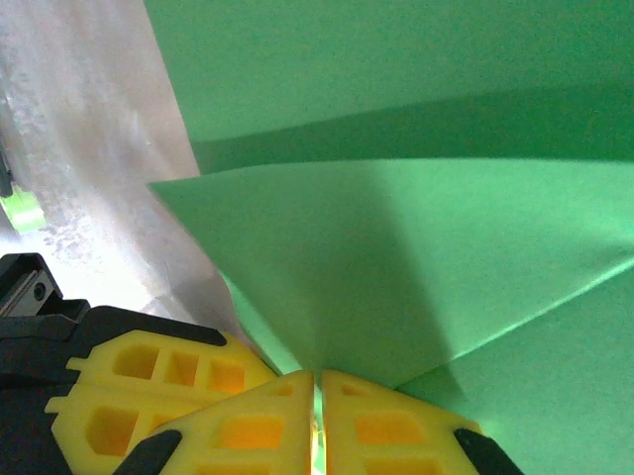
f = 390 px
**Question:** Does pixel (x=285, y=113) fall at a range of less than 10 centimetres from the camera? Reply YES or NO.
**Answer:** YES

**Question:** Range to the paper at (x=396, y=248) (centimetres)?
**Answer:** 6.2 centimetres

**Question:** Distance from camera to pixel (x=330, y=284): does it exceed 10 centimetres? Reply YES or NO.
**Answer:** NO

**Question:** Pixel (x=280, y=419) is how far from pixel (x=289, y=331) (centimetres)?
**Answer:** 2.7 centimetres

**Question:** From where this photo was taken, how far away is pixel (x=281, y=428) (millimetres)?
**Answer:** 69 millimetres

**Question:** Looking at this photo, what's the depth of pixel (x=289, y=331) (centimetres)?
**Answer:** 9.5 centimetres

